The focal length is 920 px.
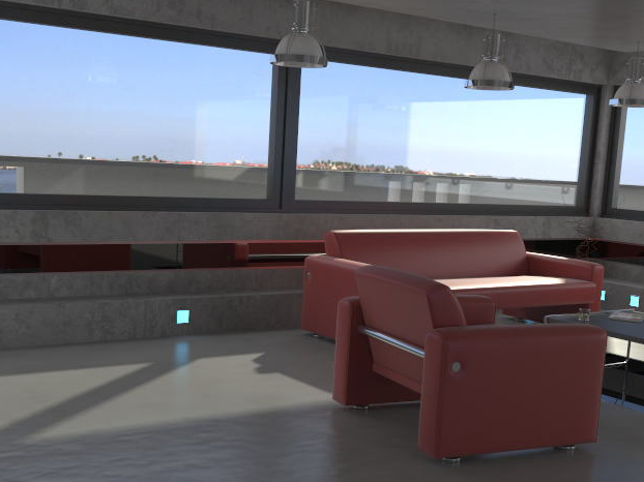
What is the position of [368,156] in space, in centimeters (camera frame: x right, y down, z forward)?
(44, -80, 885)

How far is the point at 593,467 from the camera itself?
15.1ft

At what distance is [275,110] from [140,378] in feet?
10.3

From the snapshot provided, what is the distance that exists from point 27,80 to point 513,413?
4.43 metres

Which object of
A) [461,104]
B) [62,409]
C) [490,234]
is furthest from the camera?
[461,104]

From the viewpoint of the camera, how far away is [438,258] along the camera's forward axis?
814 cm

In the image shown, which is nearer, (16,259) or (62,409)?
(62,409)

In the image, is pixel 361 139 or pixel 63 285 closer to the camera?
pixel 63 285

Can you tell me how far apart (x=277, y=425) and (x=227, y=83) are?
149 inches

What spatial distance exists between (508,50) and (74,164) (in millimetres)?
4722

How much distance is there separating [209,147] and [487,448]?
417 centimetres

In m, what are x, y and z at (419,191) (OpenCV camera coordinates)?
(0.98, -0.49, 9.28)

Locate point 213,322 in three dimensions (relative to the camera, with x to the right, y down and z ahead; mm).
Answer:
(-891, 670, 7516)

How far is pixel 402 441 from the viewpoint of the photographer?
15.9 feet

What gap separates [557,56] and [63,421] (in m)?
7.10

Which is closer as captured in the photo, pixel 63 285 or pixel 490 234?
pixel 63 285

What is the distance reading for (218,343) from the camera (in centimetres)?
709

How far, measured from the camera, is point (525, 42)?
382 inches

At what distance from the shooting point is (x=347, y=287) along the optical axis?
713cm

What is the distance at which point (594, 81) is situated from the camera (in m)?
10.4

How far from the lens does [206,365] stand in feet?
20.8

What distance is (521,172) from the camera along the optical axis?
397 inches

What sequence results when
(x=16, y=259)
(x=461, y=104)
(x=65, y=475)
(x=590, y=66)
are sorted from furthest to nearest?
(x=590, y=66)
(x=461, y=104)
(x=16, y=259)
(x=65, y=475)
